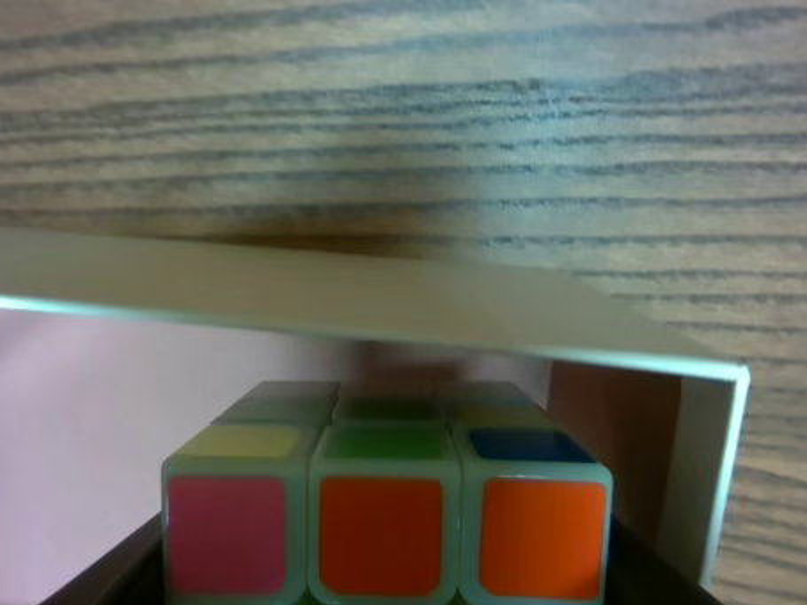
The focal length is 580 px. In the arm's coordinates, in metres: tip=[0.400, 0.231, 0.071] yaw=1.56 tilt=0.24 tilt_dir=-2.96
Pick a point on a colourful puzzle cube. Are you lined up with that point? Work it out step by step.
Colourful puzzle cube: at (385, 494)
Spot straight below the gripper: (376, 528)
Error right in the picture ≈ 0.002 m
Error up in the picture ≈ 0.019 m
Picture right, in the arm's axes = (cos(yaw), sin(yaw)) = (cos(1.56), sin(1.56)) = (0.011, 1.000)
Picture up, in the arm's axes = (-sin(yaw), cos(yaw)) = (-1.000, 0.011)
Move = error right × picture right + error up × picture up = 0.002 × (0.011, 1.000) + 0.019 × (-1.000, 0.011) = (-0.019, 0.002) m
Target = tip + move = (0.400, 0.231) + (-0.019, 0.002) = (0.381, 0.233) m
Length of the move = √((-0.019)² + 0.002²) = 0.019 m
Lined up (within 0.02 m)? 0.019 < 0.02, so yes
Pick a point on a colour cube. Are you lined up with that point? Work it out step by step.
Colour cube: at (534, 481)
Spot straight below the gripper: (376, 528)
Error right in the picture ≈ 0.020 m
Error up in the picture ≈ 0.020 m
Picture right, in the arm's axes = (cos(yaw), sin(yaw)) = (cos(1.56), sin(1.56)) = (0.011, 1.000)
Picture up, in the arm's axes = (-sin(yaw), cos(yaw)) = (-1.000, 0.011)
Move = error right × picture right + error up × picture up = 0.020 × (0.011, 1.000) + 0.020 × (-1.000, 0.011) = (-0.020, 0.020) m
Target = tip + move = (0.400, 0.231) + (-0.020, 0.020) = (0.380, 0.251) m
Length of the move = √((-0.020)² + 0.020²) = 0.028 m
Lined up (within 0.02 m)? 0.028 ≥ 0.02, so no
